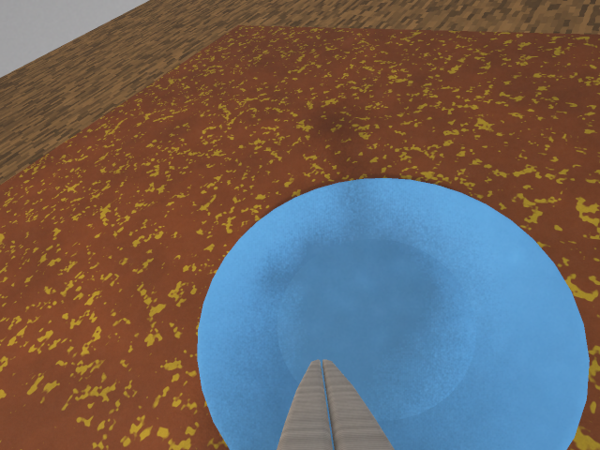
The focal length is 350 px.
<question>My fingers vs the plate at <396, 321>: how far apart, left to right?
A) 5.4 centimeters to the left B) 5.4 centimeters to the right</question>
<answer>B) 5.4 centimeters to the right</answer>
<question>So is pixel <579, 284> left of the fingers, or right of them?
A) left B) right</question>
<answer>B) right</answer>
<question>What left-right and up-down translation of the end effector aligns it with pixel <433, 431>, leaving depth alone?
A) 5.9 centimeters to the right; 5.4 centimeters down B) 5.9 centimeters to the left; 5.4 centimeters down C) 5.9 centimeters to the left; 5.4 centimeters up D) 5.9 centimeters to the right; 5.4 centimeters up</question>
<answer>A) 5.9 centimeters to the right; 5.4 centimeters down</answer>
